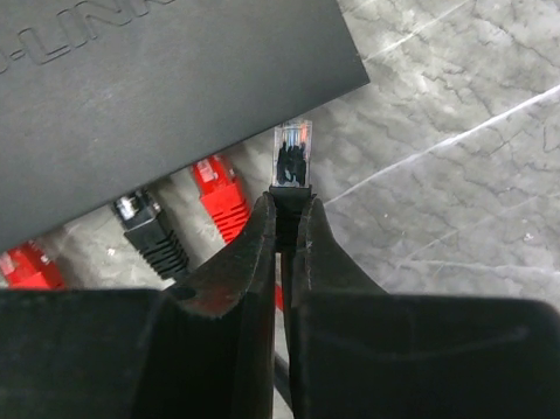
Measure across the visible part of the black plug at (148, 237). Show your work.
Real span ≈ 1.4 cm
Opposite edges: (133, 246), (171, 226)
Apparent span = √((171 − 133)² + (246 − 226)²) = 43 px
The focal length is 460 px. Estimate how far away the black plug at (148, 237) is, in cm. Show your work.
Distance = focal length × real span ÷ apparent span = 460 × 1.4 ÷ 43 = 15.0 cm
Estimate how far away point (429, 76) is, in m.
0.16
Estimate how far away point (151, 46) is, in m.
0.13
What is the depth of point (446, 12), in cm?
15.6
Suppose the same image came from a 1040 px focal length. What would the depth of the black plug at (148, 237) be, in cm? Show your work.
Distance = focal length × real span ÷ apparent span = 1040 × 1.4 ÷ 43 = 33.9 cm
